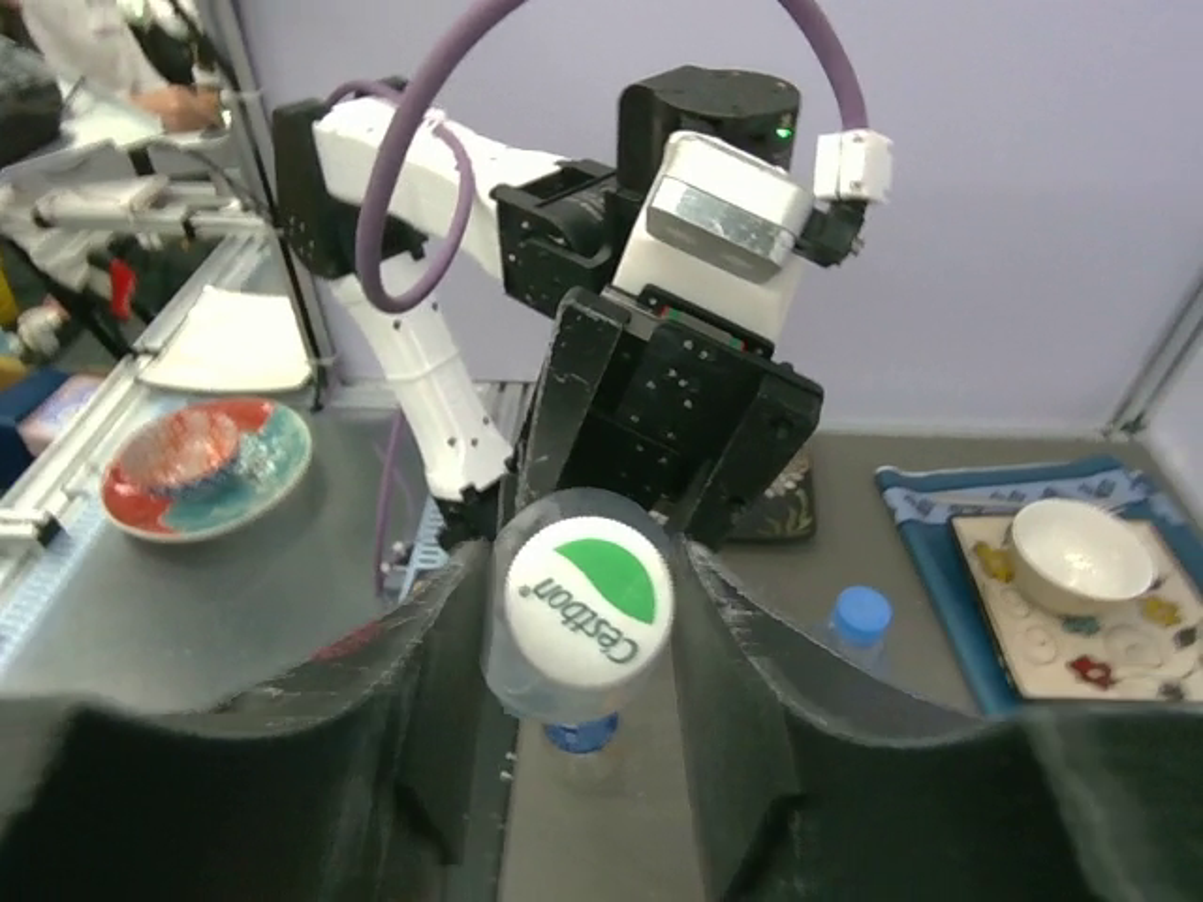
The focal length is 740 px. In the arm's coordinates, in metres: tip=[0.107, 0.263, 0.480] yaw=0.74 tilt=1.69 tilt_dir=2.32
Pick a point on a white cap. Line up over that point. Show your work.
White cap: pixel (587, 581)
Where the gripper would land: (582, 557)
Offset right in the image: about 0.001 m
Offset up in the image: about -0.013 m
Image right, in the arm's axes = (cos(yaw), sin(yaw)) = (cos(0.74), sin(0.74)) = (0.738, 0.674)
Image up, in the arm's axes = (-sin(yaw), cos(yaw)) = (-0.674, 0.738)
Move = offset right * image right + offset up * image up = 0.001 * (0.738, 0.674) + (-0.013) * (-0.674, 0.738) = (0.010, -0.009) m
Goal = tip + move = (0.107, 0.263) + (0.010, -0.009) = (0.117, 0.254) m
Distance to move = sqrt(0.010^2 + (-0.009)^2) = 0.013 m
Lined up before moving (within 0.02 m)? 0.013 < 0.02, so yes
